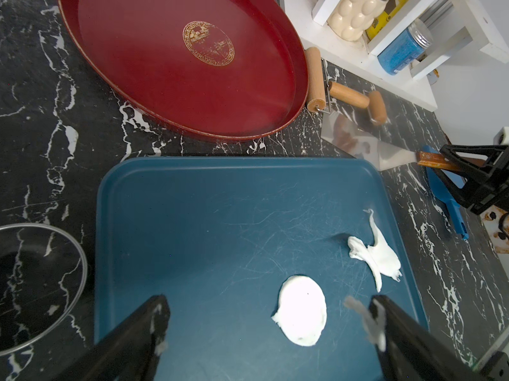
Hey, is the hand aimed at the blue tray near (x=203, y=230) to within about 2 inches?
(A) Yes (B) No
(B)

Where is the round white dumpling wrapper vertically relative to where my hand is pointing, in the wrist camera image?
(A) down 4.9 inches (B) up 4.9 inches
(A)

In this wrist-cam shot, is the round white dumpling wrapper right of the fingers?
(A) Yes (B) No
(A)

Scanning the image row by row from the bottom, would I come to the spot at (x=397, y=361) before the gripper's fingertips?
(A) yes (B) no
(A)

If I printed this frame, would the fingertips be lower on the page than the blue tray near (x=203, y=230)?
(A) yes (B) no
(A)

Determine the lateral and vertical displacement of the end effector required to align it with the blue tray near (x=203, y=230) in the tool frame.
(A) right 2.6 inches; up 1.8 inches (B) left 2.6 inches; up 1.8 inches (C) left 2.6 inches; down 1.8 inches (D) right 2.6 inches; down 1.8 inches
(C)

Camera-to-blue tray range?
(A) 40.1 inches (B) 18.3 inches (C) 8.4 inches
(C)

